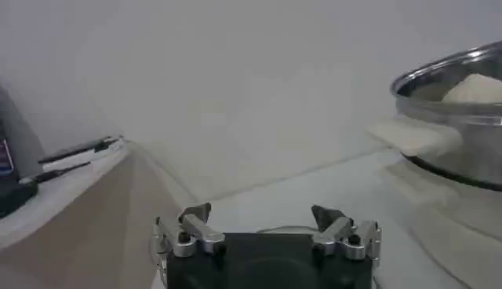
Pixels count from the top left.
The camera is 12.2 inches above the work surface.
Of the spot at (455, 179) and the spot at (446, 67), the spot at (455, 179) is lower.
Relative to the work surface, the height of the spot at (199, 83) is 11.5 inches.
